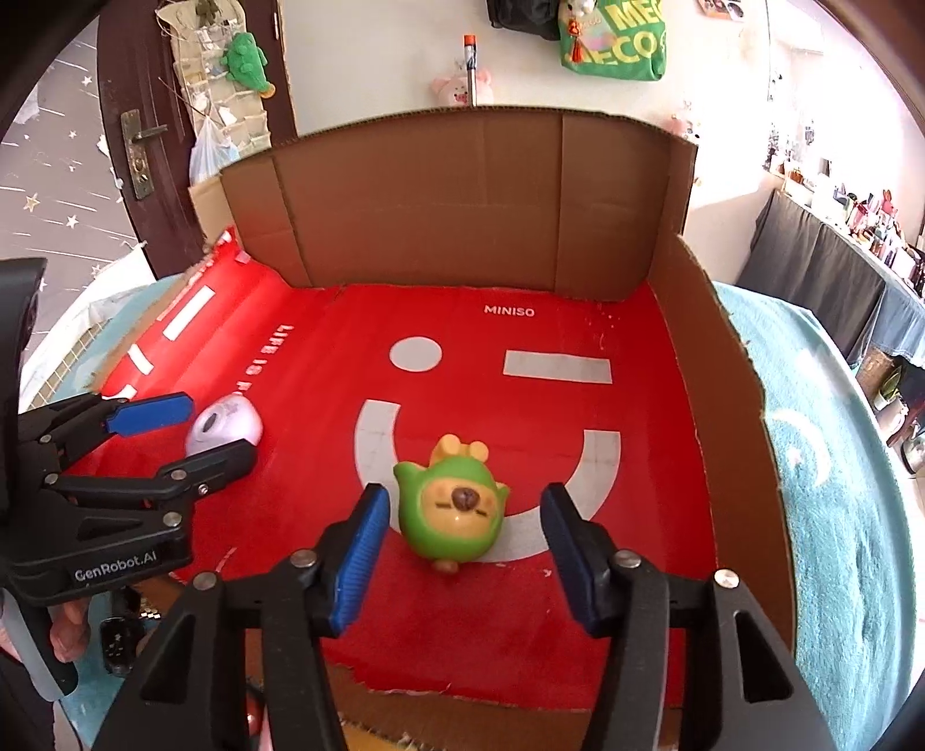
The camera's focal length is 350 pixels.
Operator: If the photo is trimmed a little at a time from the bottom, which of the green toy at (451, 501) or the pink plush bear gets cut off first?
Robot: the green toy
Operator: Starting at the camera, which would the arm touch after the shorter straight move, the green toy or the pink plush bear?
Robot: the green toy
